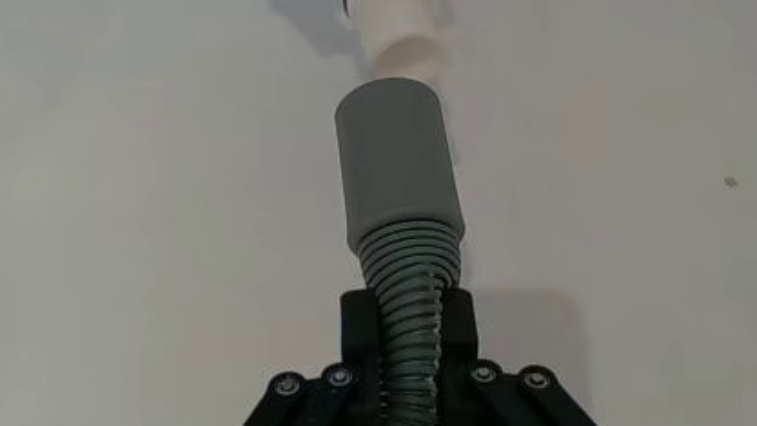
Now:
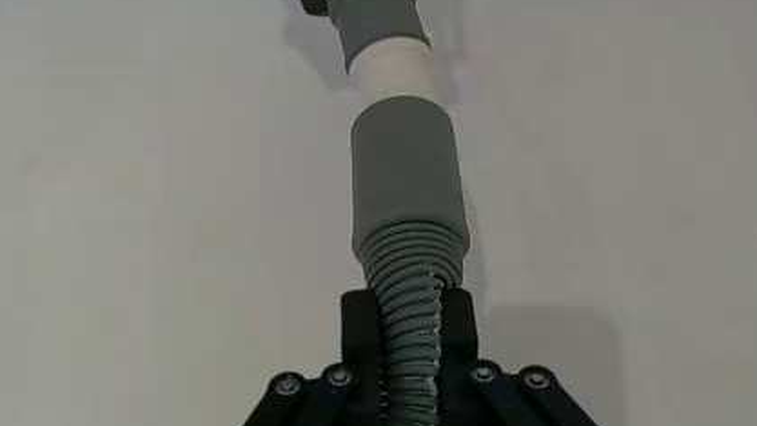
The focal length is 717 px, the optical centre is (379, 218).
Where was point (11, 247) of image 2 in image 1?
[3, 215]
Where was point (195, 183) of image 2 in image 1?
[186, 150]
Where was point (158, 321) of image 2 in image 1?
[157, 285]
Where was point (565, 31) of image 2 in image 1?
[543, 1]
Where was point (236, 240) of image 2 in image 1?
[231, 204]
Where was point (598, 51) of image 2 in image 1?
[575, 20]
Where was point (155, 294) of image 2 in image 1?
[152, 258]
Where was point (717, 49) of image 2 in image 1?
[690, 18]
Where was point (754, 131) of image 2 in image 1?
[726, 95]
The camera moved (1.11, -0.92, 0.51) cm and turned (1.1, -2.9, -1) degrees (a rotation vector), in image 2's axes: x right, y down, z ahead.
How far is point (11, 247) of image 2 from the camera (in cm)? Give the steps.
Same point in image 1: (3, 215)
Lens distortion: small
With the camera's turn undone = (3, 215) rotated by (-1.1, 2.9, 1) degrees = (48, 223)
Shift in x = 48 − 11 = 37 px
Pixels from centre = 48 − 379 = -331 px
Depth = (focal length × move right − pixels from centre × move ahead) / shift = (717 × 1.11 − (-331) × 0.51) / 37 = (795.87 − (-168.81)) / 37 = 964.68 / 37 = 26.1 cm
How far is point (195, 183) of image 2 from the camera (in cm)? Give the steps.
Same point in image 1: (186, 150)
Lens distortion: small
With the camera's turn undone = (186, 150) rotated by (-1.1, 2.9, 1) degrees = (226, 162)
Shift in x = 226 − 195 = 31 px
Pixels from centre = 226 − 379 = -153 px
Depth = (focal length × move right − pixels from centre × move ahead) / shift = (717 × 1.11 − (-153) × 0.51) / 31 = (795.87 − (-78.03)) / 31 = 873.9 / 31 = 28.2 cm
